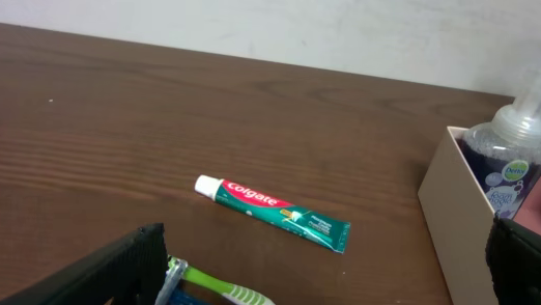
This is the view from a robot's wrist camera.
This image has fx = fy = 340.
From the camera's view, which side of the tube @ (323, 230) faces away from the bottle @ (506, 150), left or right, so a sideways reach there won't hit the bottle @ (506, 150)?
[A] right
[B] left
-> [B]
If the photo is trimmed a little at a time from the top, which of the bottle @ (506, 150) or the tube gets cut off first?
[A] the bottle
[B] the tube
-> [A]
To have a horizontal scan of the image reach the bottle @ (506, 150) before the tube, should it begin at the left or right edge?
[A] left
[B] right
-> [B]
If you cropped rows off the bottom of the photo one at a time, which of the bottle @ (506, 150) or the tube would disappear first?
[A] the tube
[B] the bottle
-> [A]
